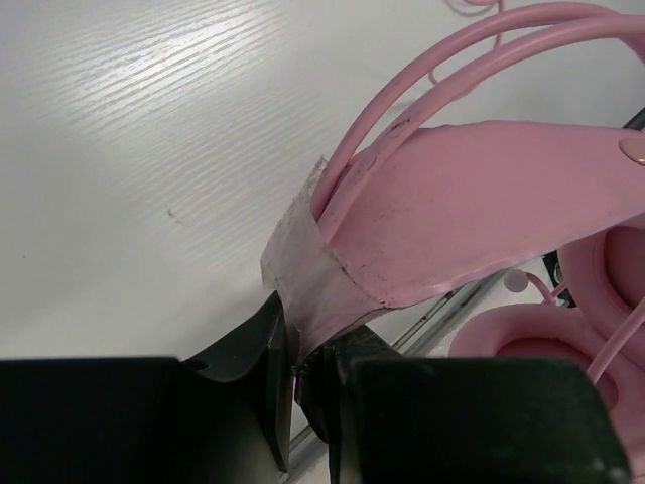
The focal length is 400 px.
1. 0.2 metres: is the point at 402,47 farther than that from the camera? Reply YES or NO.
YES
